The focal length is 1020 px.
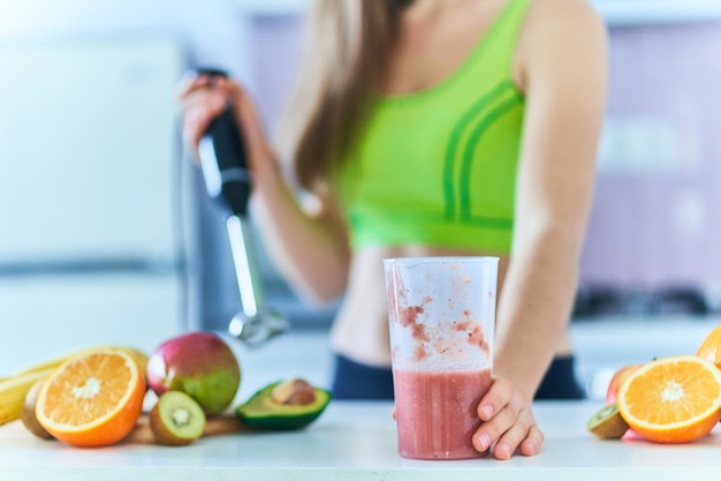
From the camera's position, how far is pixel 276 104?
2.99m

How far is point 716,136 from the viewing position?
9.55 ft

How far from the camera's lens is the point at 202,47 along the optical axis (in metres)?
2.93

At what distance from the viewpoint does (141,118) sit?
2896 mm

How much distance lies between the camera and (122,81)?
289 centimetres

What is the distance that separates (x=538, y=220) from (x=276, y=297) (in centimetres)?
183

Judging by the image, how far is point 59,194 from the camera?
9.67 feet

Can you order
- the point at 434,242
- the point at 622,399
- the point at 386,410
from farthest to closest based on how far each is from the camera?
the point at 434,242 > the point at 386,410 > the point at 622,399

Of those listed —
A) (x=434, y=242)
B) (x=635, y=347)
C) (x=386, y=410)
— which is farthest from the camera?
(x=635, y=347)

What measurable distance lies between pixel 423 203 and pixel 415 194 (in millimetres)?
19

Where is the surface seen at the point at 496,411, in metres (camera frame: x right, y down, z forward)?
(0.10, 0.13, 0.76)

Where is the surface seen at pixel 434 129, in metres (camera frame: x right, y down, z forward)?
(0.10, -0.15, 1.37)

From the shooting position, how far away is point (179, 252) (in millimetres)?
2852

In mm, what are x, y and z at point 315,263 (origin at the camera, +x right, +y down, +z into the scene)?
(-73, 37, 1646)

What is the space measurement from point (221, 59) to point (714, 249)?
4.92 feet

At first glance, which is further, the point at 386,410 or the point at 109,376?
the point at 386,410

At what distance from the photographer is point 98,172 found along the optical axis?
2.93m

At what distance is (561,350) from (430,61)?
44 cm

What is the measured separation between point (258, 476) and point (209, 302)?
2.18 metres

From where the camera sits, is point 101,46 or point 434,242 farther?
point 101,46

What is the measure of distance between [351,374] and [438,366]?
72 centimetres

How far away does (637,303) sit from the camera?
9.23ft

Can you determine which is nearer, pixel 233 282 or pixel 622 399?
pixel 622 399
